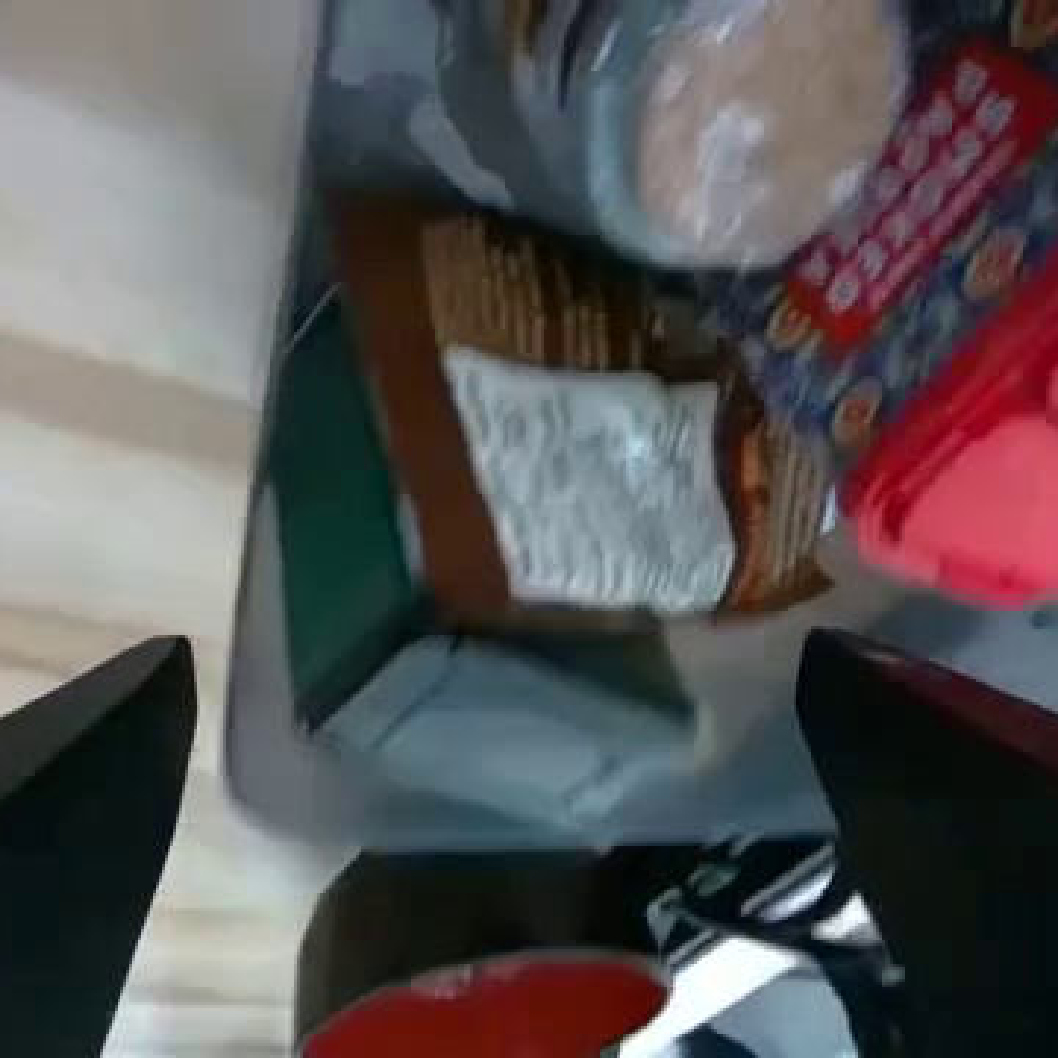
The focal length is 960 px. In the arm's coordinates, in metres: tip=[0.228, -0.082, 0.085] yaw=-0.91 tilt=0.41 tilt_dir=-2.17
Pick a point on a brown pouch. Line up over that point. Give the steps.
Brown pouch: pixel (615, 489)
Where the gripper would land: (480, 521)
Offset right in the image ≈ 0.025 m
Offset up in the image ≈ -0.012 m, ignoring height (the point only appears above the landing spot because of the viewpoint)
Image right, in the arm's axes = (cos(yaw), sin(yaw)) = (cos(-0.91), sin(-0.91)) = (0.614, -0.790)
Image up, in the arm's axes = (-sin(yaw), cos(yaw)) = (0.790, 0.614)
Move = offset right · image right + offset up · image up = 0.025 · (0.614, -0.790) + (-0.012) · (0.790, 0.614) = (0.006, -0.027) m
Goal = tip + move = (0.228, -0.082) + (0.006, -0.027) = (0.234, -0.109) m
Length of the move = √(0.006² + (-0.027)²) = 0.028 m
Lined up before moving (within 0.02 m)? 0.028 ≥ 0.02, so no
